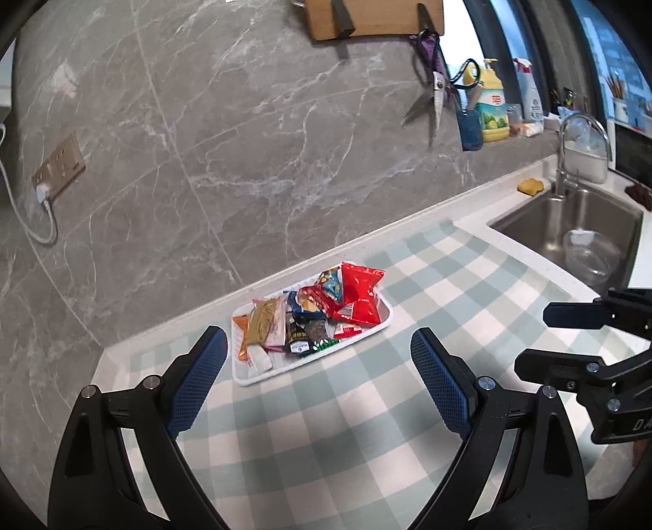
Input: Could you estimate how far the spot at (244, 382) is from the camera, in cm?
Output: Around 34.9 cm.
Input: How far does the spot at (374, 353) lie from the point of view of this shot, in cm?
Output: About 36.4 cm.
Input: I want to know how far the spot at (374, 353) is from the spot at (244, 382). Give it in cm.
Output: ~20.7 cm
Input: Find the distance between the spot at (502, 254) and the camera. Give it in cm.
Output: Maybe 42.7 cm.
